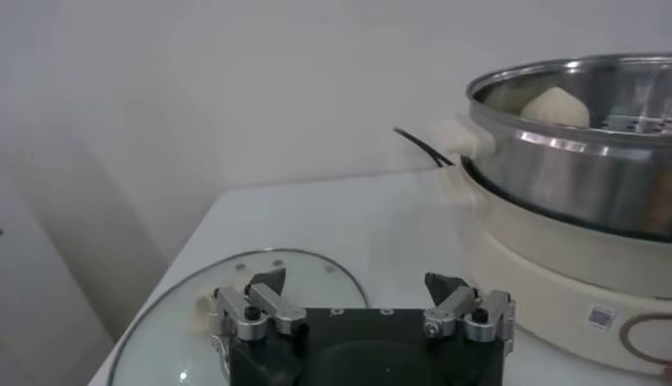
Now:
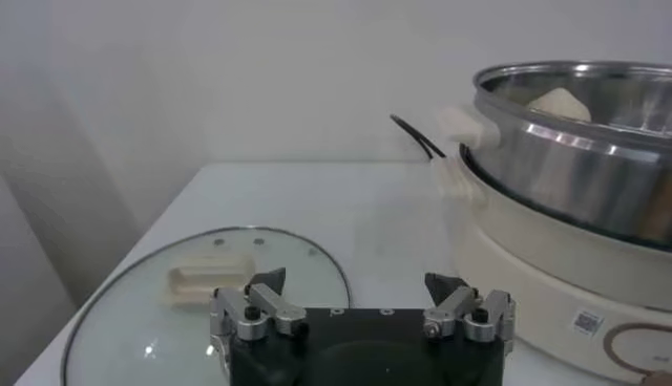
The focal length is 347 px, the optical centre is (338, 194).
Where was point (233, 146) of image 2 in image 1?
[246, 171]
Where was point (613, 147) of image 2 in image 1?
[606, 148]
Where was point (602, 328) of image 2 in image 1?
[616, 322]
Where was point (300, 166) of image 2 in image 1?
[312, 184]
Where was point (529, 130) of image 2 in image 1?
[523, 137]
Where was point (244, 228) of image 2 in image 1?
[263, 251]
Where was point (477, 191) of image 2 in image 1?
[480, 198]
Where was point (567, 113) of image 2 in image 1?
[563, 112]
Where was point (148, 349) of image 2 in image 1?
[183, 375]
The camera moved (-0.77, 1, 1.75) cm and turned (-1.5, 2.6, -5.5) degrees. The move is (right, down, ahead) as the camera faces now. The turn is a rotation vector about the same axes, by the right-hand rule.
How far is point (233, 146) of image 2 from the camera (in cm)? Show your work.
In image 1: (246, 171)
Lens distortion: small
Corrected for the turn = (246, 171) rotated by (1.5, -2.6, 5.5) degrees = (232, 152)
Disparity in y = 152 - 146 = 6 px, too small to triangulate
Estimated depth ≈ 68.9 cm
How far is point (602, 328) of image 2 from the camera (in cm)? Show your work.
In image 1: (616, 322)
Lens distortion: small
Corrected for the turn = (616, 322) rotated by (1.5, -2.6, 5.5) degrees = (576, 332)
Disparity in x = 576 - 602 = -26 px
Pixels from centre = 576 - 338 = 238 px
Depth = (focal length · move right - pixels from centre · move ahead) / disparity = (347 · (-0.77) - 238 · 1.75) / (-26) = (-267.19 - 416.5) / (-26) = -683.69 / (-26) = 26.3 cm
